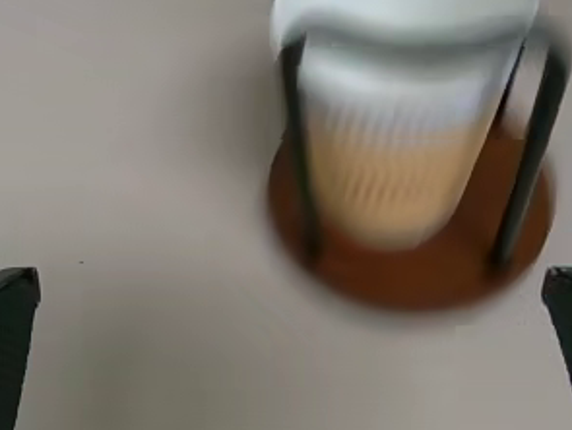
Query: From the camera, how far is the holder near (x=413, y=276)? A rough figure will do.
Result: Relative to the camera, the holder near (x=413, y=276) sits at a depth of 27 cm.
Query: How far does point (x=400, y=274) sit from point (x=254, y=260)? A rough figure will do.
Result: The vector from point (x=254, y=260) to point (x=400, y=274) has a length of 5 cm.
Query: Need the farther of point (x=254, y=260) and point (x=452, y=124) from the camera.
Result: Comparing how far point (x=254, y=260) and point (x=452, y=124) are from the camera, the farther is point (x=254, y=260).
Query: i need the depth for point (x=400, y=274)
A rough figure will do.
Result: Point (x=400, y=274) appears at a camera distance of 27 cm.
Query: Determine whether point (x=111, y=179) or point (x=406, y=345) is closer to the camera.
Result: Weighing point (x=111, y=179) against point (x=406, y=345) for camera distance, the nearer is point (x=406, y=345).
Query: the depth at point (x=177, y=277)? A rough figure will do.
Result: Looking through the camera, point (x=177, y=277) is about 28 cm away.
